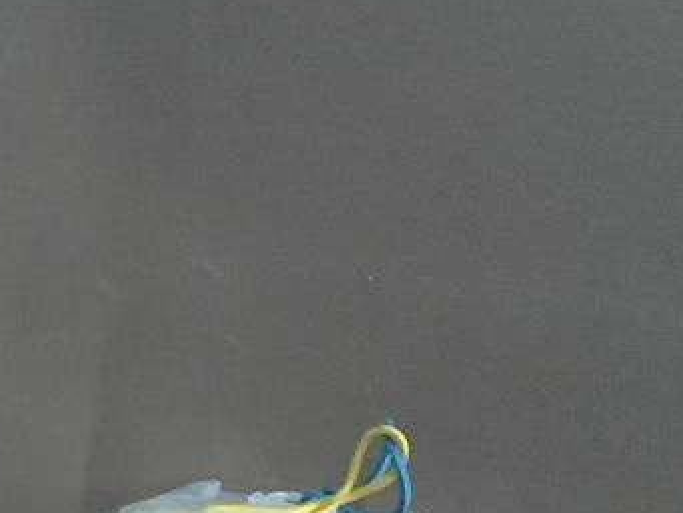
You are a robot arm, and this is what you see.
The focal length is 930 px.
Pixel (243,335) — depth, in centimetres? Roughly 27 cm.
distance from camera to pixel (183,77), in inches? Roughly 11 in from the viewpoint.
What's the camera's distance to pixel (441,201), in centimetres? Maybe 26 cm.
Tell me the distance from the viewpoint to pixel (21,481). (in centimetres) 27 cm or so.
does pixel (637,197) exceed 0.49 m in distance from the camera No.
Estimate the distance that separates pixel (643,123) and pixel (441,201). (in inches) They're about 2 in apart.
